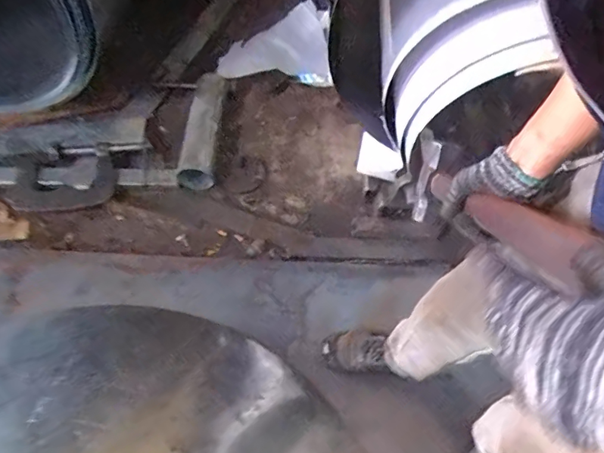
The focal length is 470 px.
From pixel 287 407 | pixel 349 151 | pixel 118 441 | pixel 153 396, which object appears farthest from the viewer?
pixel 349 151

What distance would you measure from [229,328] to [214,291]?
111 mm

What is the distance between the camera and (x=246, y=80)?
169.2cm

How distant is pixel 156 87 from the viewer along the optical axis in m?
1.733

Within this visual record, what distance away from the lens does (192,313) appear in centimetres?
124.0

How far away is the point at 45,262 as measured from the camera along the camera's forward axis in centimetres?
128.7

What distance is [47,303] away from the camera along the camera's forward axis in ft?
4.070

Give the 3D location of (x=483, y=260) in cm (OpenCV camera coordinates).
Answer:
(12.5, 2.3, 32.1)

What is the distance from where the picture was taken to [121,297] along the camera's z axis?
4.320 ft

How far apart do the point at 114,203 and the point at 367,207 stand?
0.770 m

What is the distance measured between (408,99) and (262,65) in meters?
0.805

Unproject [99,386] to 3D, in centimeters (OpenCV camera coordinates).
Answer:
(-44.2, 35.0, 102.6)

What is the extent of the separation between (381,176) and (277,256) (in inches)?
14.97

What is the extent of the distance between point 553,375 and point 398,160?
111.7cm

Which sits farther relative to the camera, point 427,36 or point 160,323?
point 160,323

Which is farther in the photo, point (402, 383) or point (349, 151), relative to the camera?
point (349, 151)

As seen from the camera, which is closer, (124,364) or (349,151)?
(124,364)

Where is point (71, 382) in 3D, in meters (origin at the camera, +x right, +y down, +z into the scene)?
(-0.501, 0.340, 1.018)

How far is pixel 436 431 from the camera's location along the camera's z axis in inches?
43.96

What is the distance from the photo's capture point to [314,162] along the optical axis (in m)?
1.584

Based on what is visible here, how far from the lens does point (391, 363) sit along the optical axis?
1.115 meters

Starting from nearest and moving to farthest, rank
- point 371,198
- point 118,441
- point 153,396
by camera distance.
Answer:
point 118,441 → point 153,396 → point 371,198

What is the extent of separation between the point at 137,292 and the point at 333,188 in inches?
26.93
